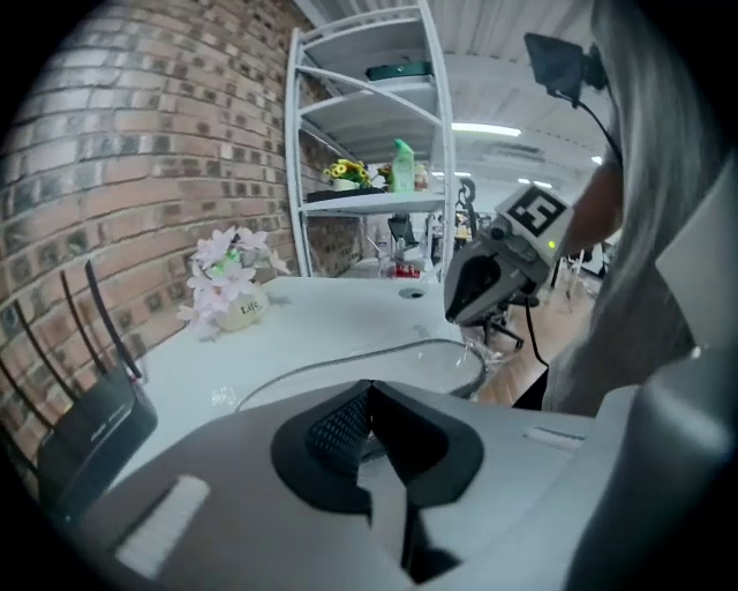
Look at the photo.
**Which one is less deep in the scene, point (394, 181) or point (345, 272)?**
Point (394, 181)

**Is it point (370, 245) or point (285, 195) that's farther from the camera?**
Point (370, 245)

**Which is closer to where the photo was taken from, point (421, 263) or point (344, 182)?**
Point (344, 182)

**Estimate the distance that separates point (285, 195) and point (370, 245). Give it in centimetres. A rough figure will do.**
106 cm

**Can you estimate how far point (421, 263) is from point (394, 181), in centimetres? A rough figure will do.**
60 cm

